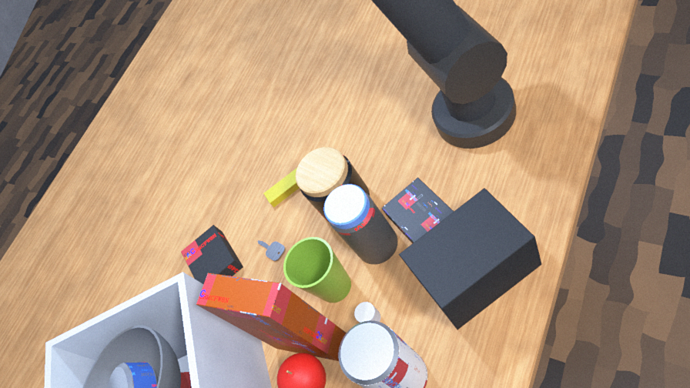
**Question:** Check which of the cup seen at [313, 267] and the block seen at [282, 189] is farther from the camera.
**Answer:** the block

**Question:** Estimate how far from the lens the box seen at [271, 315] is. Give it in centimetres.
**Answer:** ~56 cm

**Question:** The spot at pixel [159, 126] and the spot at pixel [282, 346]: which one is nearer to the camera?
**Answer:** the spot at pixel [282, 346]

**Question:** Does the cylinder seen at [366, 312] sit beyond the 100 cm mark from the camera? Reply YES or NO.
**Answer:** NO

